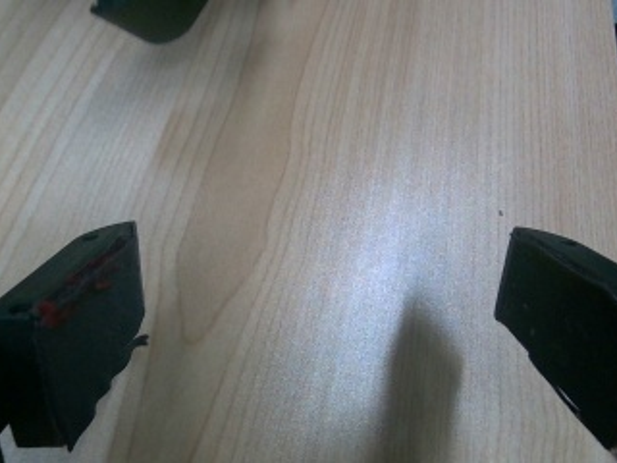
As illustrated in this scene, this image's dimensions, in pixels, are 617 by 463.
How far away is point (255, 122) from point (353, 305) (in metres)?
0.065

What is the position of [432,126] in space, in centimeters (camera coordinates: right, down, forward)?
(4.2, -3.5, 14.3)

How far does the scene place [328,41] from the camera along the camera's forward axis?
15.1 cm

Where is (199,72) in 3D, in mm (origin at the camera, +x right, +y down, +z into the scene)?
(-36, -53, 137)

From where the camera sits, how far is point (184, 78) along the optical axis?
0.445ft

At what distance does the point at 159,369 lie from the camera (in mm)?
101

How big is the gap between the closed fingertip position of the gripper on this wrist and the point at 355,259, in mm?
13

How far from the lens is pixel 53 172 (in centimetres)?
11.6

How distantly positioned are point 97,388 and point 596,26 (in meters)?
0.216

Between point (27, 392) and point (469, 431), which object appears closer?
point (27, 392)

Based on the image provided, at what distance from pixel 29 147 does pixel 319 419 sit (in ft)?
0.365

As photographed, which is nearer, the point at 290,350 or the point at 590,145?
the point at 290,350

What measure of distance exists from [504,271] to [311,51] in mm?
99

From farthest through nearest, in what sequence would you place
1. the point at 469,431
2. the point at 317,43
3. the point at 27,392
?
1. the point at 317,43
2. the point at 469,431
3. the point at 27,392

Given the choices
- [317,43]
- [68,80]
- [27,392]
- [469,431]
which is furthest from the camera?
[317,43]

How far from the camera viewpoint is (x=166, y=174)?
0.398ft

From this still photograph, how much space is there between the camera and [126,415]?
0.096m

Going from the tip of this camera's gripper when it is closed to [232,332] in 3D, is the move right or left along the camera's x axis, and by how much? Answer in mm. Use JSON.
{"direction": "left", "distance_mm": 22}

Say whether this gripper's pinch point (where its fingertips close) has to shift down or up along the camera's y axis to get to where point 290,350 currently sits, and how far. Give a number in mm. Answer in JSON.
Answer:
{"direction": "down", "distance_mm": 23}

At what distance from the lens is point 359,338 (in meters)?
0.112

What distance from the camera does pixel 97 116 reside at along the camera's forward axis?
12.5 centimetres

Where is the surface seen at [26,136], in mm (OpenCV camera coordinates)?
(-84, -28, 119)

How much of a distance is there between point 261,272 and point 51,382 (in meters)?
0.062

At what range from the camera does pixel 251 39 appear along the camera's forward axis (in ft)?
0.479

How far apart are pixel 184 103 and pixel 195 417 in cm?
9.3

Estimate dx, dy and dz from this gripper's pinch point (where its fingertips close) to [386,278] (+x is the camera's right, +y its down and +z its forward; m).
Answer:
(0.020, 0.006, 0.006)

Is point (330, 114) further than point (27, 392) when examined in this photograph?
Yes
